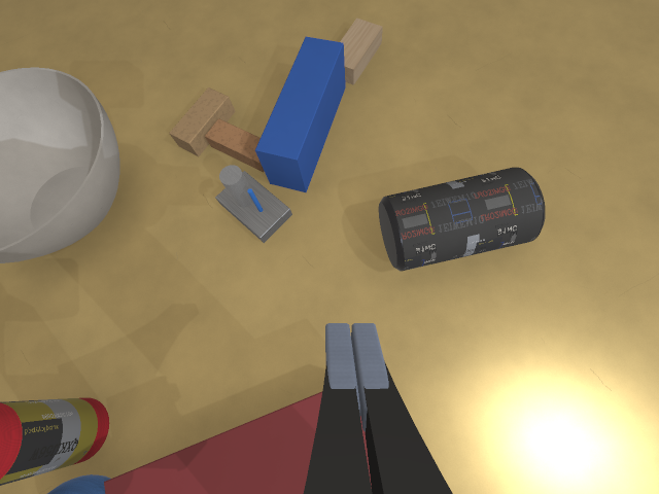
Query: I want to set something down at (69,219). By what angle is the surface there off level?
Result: 79 degrees
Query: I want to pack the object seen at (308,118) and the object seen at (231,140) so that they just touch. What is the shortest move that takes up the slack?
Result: 6 millimeters
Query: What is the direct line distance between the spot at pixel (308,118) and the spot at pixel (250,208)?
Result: 101 millimeters
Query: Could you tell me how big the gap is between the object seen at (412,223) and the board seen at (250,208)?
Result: 85 millimeters
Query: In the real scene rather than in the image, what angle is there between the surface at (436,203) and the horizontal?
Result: 9 degrees
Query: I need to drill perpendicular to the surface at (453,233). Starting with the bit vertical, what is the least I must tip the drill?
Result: 38 degrees
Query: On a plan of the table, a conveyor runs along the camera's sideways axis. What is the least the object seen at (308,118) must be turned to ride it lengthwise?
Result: 72 degrees
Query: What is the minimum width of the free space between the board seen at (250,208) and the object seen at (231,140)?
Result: 12 millimeters
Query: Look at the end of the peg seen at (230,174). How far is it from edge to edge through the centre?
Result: 20 millimeters
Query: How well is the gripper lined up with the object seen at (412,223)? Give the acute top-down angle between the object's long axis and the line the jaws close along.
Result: 12 degrees
